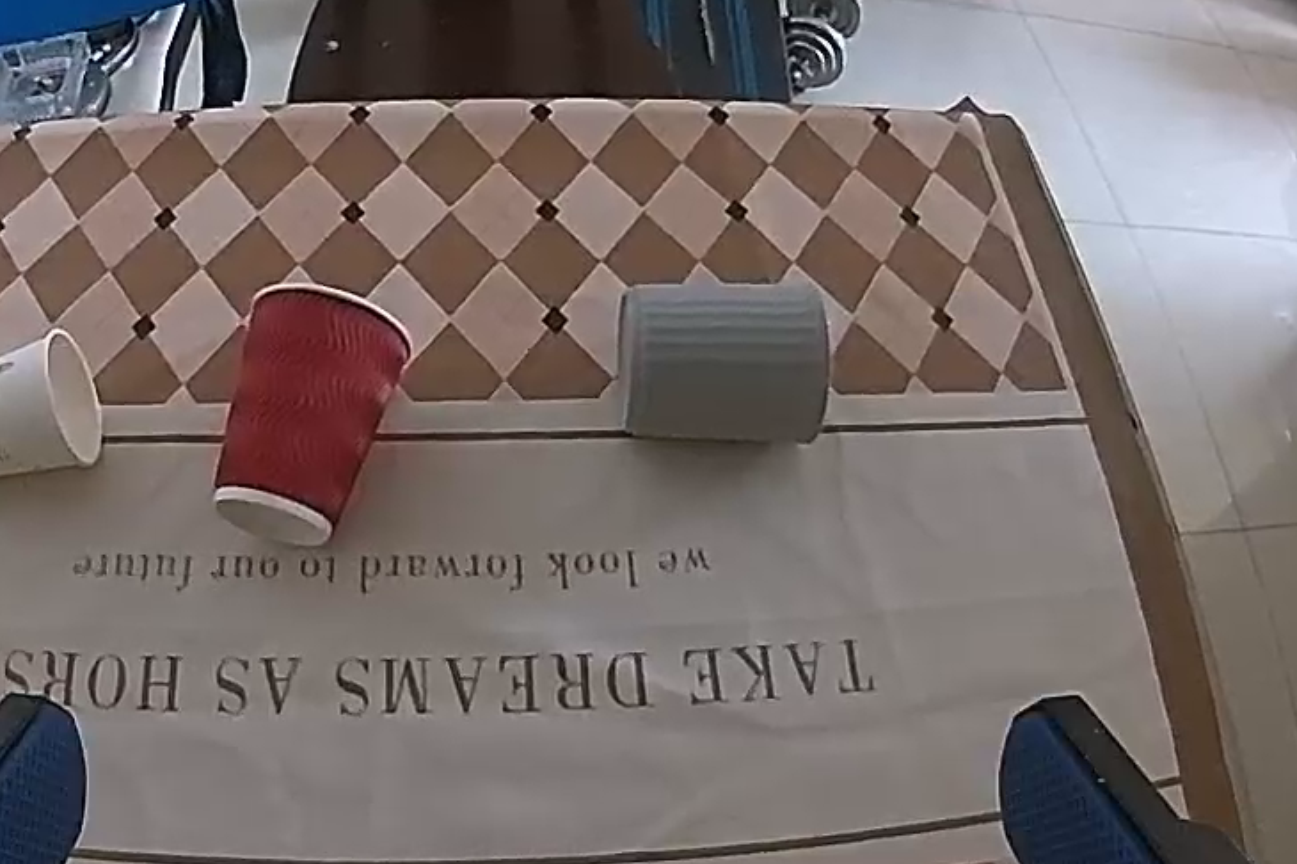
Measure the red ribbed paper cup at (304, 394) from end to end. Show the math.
True size: about 12.5 cm
Endpoints: (249, 528), (346, 293)
Apparent size = sqrt((346 - 249)^2 + (528 - 293)^2) = 254 px
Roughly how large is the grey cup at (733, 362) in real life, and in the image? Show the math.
True size: about 10.6 cm
Endpoints: (620, 362), (828, 362)
Apparent size = 828 - 620 = 208 px
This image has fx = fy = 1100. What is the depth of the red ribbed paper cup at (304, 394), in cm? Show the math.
Distance = focal length * true size / apparent size = 1100 * 12.5 / 254 = 54.1 cm
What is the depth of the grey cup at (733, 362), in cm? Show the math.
Distance = focal length * true size / apparent size = 1100 * 10.6 / 208 = 56.1 cm
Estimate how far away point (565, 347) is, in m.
0.634
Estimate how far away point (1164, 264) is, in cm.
168.6
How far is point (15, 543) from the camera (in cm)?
54.7
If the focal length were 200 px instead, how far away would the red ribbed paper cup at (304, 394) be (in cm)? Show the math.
Distance = focal length * true size / apparent size = 200 * 12.5 / 254 = 9.8 cm
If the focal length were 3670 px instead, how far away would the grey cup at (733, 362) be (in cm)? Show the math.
Distance = focal length * true size / apparent size = 3670 * 10.6 / 208 = 187.0 cm
